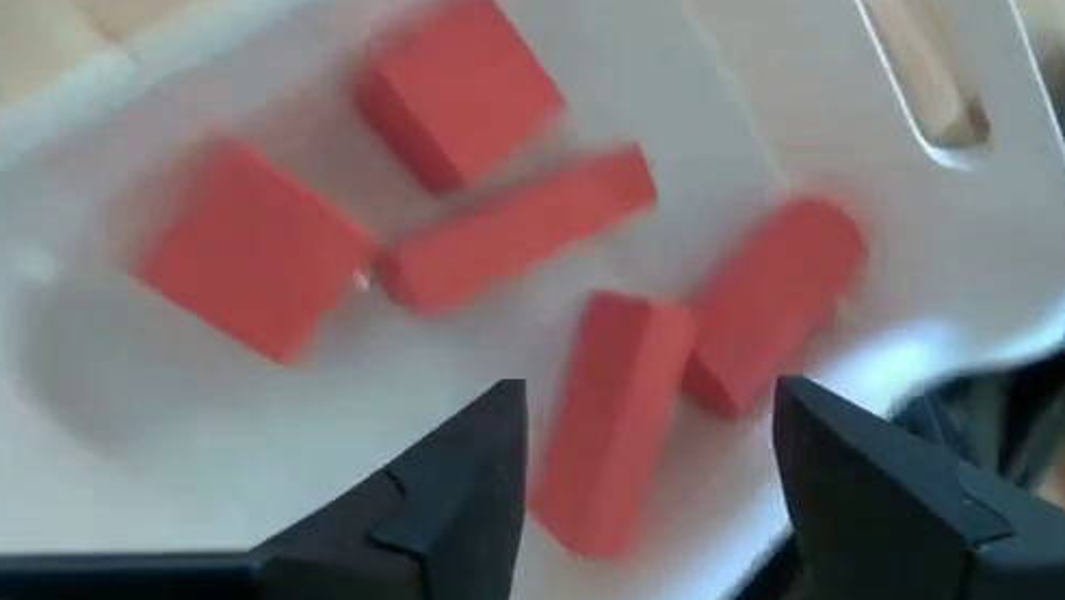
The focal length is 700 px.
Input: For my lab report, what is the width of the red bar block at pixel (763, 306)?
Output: About 31 mm.
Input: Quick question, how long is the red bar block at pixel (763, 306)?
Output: About 66 mm.
